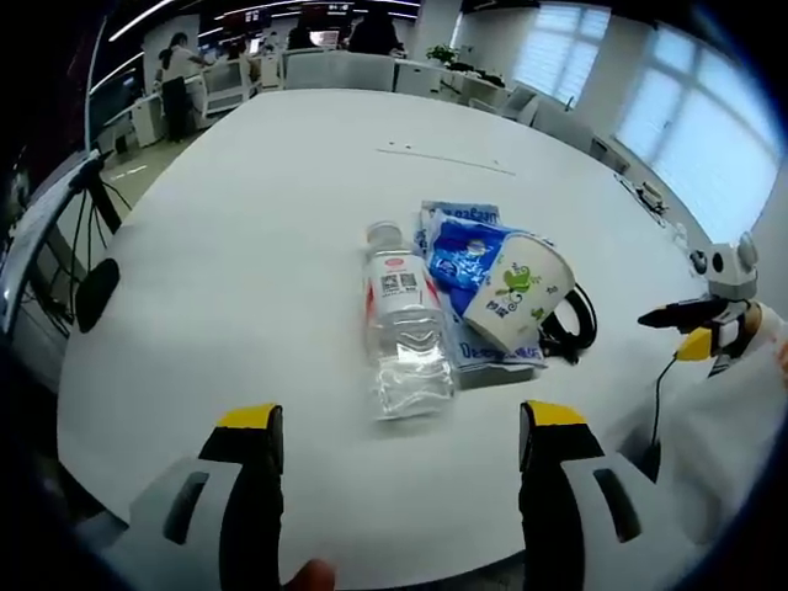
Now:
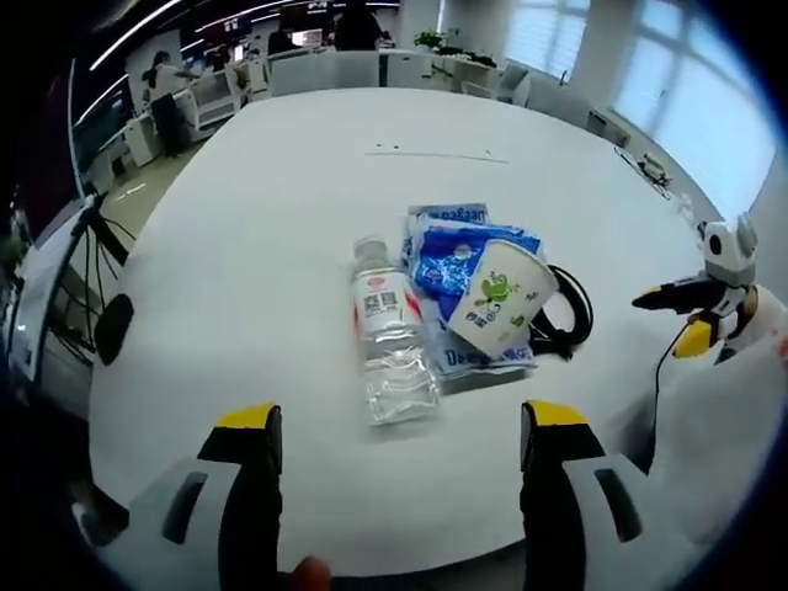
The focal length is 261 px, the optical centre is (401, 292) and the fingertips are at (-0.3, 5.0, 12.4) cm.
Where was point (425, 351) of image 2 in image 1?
[442, 339]
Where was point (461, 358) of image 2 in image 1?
[474, 352]
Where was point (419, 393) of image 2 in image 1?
[433, 384]
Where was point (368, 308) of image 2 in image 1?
[386, 288]
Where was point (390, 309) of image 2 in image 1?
[410, 291]
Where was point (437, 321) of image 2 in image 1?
[451, 314]
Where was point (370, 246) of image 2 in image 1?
[384, 230]
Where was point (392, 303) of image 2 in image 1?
[411, 285]
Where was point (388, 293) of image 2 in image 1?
[407, 274]
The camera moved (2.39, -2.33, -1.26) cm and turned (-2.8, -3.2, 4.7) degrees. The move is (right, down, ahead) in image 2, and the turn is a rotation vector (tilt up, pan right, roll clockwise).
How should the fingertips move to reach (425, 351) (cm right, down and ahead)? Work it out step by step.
Match in image 1: (442, 339)
Lens distortion: small
Corrected for the turn = (442, 339) rotated by (2.8, 3.2, -4.7) degrees = (460, 322)
Shift in x = 460 - 425 = 35 px
Pixels from centre = 460 - 401 = 59 px
Depth = (focal length * move right - pixels from centre * move ahead) / shift = (261 * 2.39 - 59 * (-1.26)) / 35 = (623.79 - (-74.34)) / 35 = 698.13 / 35 = 19.9 cm
Right of the camera = (x - centre x) * depth / focal length = (425 - 401) * 19.9 / 261 = 1.8 cm
Down from the camera = (y - centre y) * depth / focal length = (351 - 292) * 19.9 / 261 = 4.5 cm
Offset = (right, down, depth) - fingertips = (1.8, 4.5, 19.9) - (-0.3, 5.0, 12.4) = (2.1, -0.5, 7.5) cm
Would the fingertips close on that exact spot? no
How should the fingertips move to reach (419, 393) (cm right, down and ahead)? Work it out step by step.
Match in image 1: (433, 384)
Lens distortion: small
Corrected for the turn = (433, 384) rotated by (2.8, 3.2, -4.7) degrees = (454, 367)
Shift in x = 454 - 419 = 35 px
Pixels from centre = 454 - 401 = 53 px
Depth = (focal length * move right - pixels from centre * move ahead) / shift = (261 * 2.39 - 53 * (-1.26)) / 35 = (623.79 - (-66.78)) / 35 = 690.57 / 35 = 19.7 cm
Right of the camera ≈ 1.4 cm
Down from the camera ≈ 8.0 cm
Offset = (right, down, depth) - fingertips = (1.4, 8.0, 19.7) - (-0.3, 5.0, 12.4) = (1.7, 3.0, 7.3) cm
Would the fingertips close on that exact spot? no
